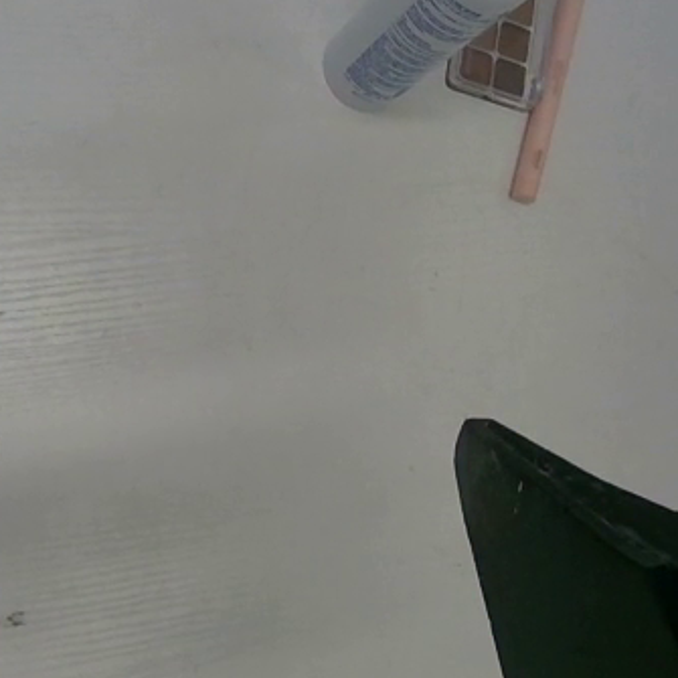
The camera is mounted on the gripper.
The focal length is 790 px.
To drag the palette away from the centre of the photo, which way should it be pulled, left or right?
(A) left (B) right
(B)
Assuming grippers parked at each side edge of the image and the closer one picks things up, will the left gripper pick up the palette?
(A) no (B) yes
(A)
